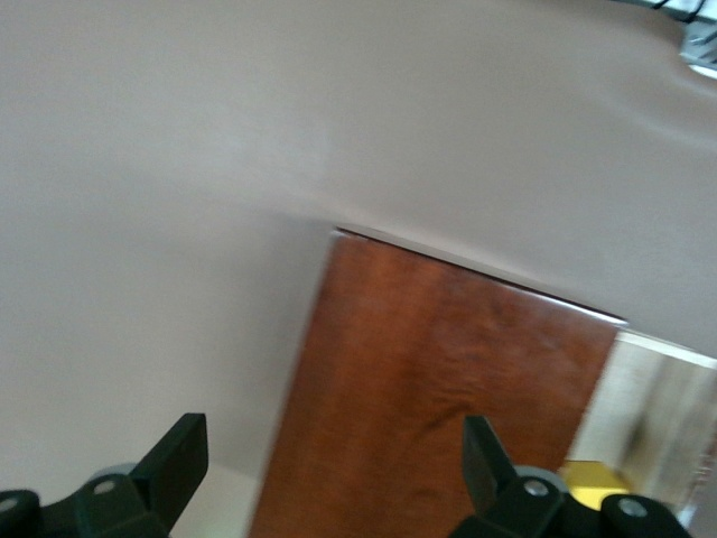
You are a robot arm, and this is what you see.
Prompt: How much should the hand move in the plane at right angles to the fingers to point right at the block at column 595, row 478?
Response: 25.0 cm right, then 17.2 cm down

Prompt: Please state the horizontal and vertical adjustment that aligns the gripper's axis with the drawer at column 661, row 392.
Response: 31.7 cm right, then 8.4 cm down

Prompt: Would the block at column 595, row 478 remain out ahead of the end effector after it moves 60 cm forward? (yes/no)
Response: no

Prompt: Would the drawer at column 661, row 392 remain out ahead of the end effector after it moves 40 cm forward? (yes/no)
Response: no

